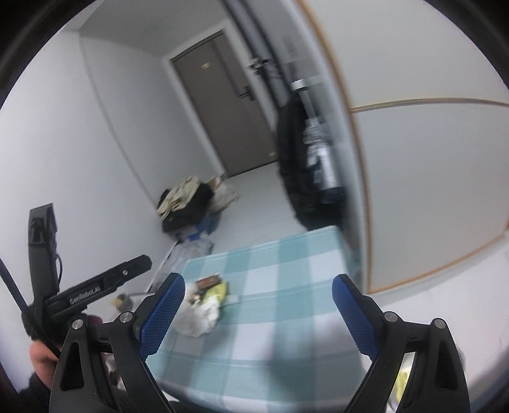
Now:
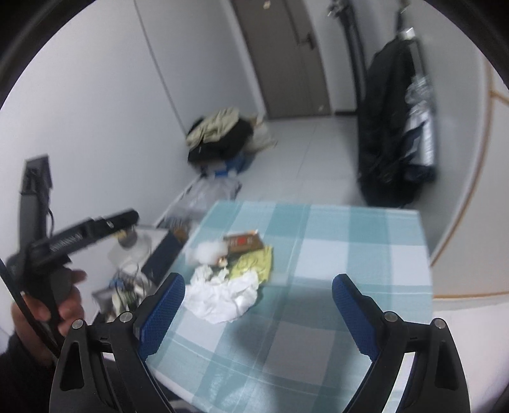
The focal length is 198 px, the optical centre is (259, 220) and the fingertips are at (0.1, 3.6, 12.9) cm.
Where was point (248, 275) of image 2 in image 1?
[211, 299]
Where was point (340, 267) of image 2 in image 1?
[274, 282]
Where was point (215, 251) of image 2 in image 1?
[190, 289]
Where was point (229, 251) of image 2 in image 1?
[199, 289]
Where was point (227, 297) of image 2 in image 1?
[201, 315]
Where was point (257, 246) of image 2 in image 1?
[217, 282]
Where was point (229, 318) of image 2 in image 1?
[205, 330]
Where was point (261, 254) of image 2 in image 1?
[219, 286]
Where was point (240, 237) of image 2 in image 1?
[206, 279]
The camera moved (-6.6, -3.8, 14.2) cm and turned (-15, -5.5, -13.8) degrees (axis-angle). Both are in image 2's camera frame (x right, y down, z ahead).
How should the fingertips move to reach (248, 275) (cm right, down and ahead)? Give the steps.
In image 1: (211, 299)
Lens distortion: too large to triangulate
Depth ~ 24.9 cm
Right of the camera ~ -1.5 cm
Down from the camera ~ 7.1 cm
From the fingertips = (right, down, depth) - fingertips = (-1.5, 7.1, 24.9) - (0.1, 3.6, 12.9) = (-1.6, 3.5, 12.0) cm
Is that point where the fingertips would close? no
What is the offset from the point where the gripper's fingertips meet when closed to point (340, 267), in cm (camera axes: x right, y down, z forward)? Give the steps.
In image 1: (274, 282)
Lens distortion: too large to triangulate
Depth ~ 25.5 cm
Right of the camera ~ 11.4 cm
Down from the camera ~ 6.5 cm
From the fingertips = (right, down, depth) - fingertips = (11.4, 6.5, 25.5) - (0.1, 3.6, 12.9) = (11.3, 2.9, 12.6) cm
Is that point where the fingertips would close? no
